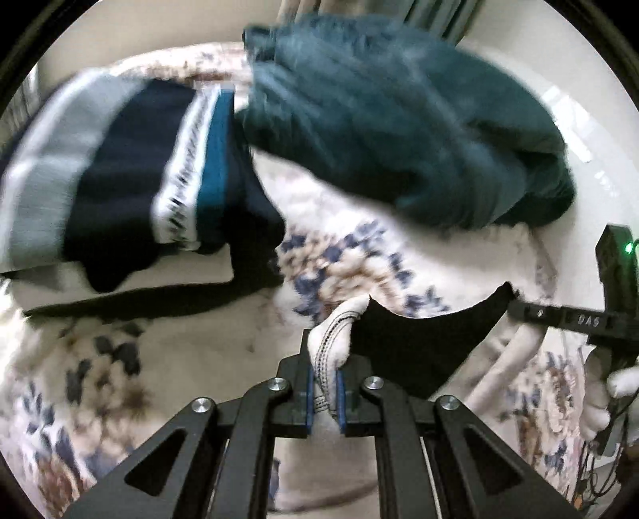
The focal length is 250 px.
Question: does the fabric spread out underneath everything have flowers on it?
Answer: yes, it has a floral pattern.

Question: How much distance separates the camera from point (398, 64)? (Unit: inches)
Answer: About 12.5in.

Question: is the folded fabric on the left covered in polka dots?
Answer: no, it has stripes.

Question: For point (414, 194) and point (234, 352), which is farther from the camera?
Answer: Point (414, 194).

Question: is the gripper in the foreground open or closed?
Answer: it's mostly closed, with white fabric pinched between its jaws.

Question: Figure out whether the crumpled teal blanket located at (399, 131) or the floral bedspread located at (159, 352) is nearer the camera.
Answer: The floral bedspread.

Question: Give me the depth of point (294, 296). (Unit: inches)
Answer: About 8.8in.

